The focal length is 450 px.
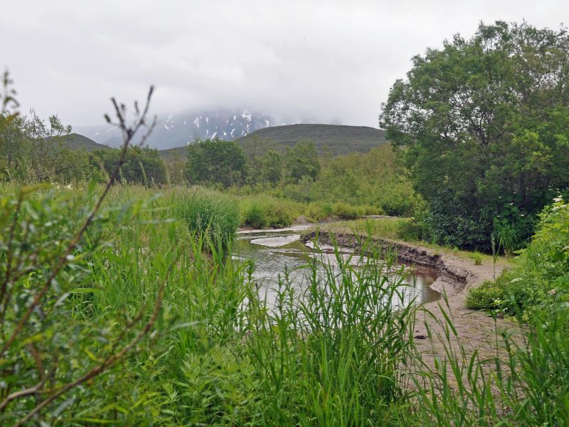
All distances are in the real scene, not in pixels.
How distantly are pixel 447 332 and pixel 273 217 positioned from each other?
60.6ft

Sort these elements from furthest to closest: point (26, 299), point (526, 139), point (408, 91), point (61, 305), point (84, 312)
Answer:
1. point (408, 91)
2. point (526, 139)
3. point (84, 312)
4. point (61, 305)
5. point (26, 299)

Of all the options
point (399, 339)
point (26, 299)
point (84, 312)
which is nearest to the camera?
point (26, 299)

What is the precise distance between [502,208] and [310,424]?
37.1 feet

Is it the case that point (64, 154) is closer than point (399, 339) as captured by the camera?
No

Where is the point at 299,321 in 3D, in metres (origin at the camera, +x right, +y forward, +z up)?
(0.08, 2.44, -0.58)

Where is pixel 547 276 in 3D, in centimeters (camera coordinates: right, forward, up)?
(230, 402, -55)

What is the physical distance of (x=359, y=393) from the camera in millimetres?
2208

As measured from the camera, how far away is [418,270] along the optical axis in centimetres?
1045

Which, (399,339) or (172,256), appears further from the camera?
(172,256)

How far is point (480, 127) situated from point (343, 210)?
38.4 feet

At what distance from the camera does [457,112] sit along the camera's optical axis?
470 inches

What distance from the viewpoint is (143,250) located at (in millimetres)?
3459

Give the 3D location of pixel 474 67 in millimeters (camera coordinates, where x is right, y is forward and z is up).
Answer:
(4766, 11447, 3670)

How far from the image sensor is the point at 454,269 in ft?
30.7

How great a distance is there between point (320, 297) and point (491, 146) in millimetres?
10604

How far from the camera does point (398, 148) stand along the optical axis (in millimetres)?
14239

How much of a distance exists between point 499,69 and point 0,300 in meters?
12.7

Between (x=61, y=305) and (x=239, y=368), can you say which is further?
(x=239, y=368)

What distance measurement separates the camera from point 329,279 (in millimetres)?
2415

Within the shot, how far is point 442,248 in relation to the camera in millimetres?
11706

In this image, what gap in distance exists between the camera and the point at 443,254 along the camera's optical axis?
10869 millimetres

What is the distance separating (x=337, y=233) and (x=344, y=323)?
12.1 m
